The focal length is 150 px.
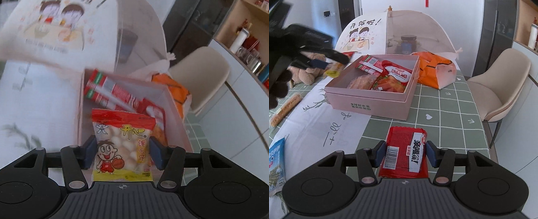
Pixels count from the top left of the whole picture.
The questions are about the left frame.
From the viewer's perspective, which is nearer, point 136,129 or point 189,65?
point 136,129

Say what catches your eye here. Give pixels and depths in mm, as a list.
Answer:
- cartoon-boy snack bag [122, 147]: 138 mm

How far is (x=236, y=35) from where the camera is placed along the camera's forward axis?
98.0 cm

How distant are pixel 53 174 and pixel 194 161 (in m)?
0.201

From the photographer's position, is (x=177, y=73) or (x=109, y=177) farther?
(x=177, y=73)

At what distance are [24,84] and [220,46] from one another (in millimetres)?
1273

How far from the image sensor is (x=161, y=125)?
11.67 inches

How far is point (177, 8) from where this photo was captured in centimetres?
147.4

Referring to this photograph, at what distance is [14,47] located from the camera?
0.275 metres

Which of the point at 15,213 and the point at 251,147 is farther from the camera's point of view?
the point at 251,147

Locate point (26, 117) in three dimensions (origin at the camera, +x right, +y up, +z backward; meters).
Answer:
(-0.192, -0.017, -0.230)

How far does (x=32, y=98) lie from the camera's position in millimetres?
259

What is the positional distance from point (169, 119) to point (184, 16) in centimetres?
152.0

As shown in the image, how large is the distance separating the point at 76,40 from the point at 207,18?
145.9cm

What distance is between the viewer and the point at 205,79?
3.414 ft

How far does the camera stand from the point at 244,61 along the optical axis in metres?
0.883

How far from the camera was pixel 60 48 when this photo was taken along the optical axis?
1.008 ft

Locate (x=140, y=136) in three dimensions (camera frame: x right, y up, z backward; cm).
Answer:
(0.6, -2.4, -14.3)
